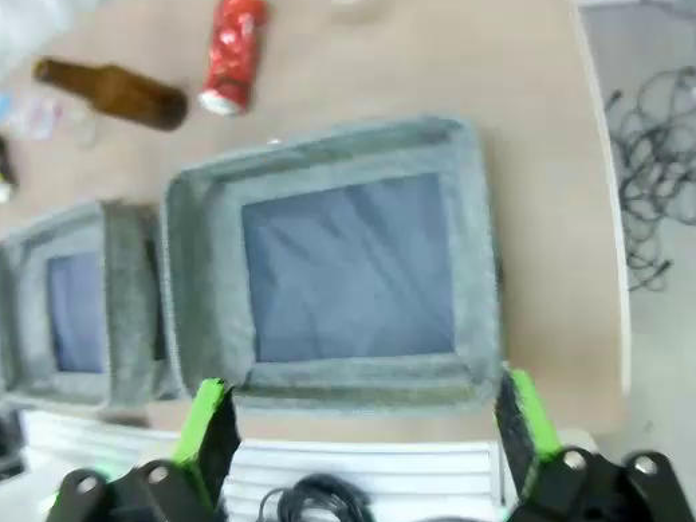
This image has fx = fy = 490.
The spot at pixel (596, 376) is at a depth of 37.2 centimeters.
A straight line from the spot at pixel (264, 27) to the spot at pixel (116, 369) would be 38.9 centimeters long.
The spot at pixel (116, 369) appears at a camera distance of 43.3 centimeters.
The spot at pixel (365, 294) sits 44.1 centimeters from the camera.
